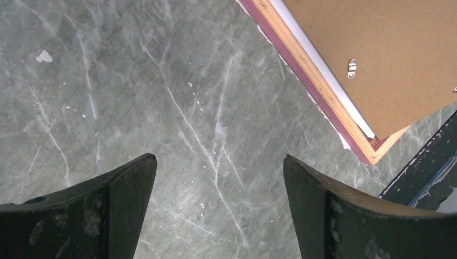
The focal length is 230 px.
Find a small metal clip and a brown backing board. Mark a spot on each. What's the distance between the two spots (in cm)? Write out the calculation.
Small metal clip: pixel (353, 64), depth ≈ 27.8 cm
Brown backing board: pixel (395, 34), depth ≈ 26.3 cm
Gap across the image ≈ 5.1 cm
Depth gap = 27.8 − 26.3 = 1.5 cm
Total distance = √(gap across the image² + depth gap²) = √(5.1² + 1.5²) = 5.3 cm
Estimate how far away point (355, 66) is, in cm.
27.9
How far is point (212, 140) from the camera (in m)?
0.272
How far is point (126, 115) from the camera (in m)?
0.242
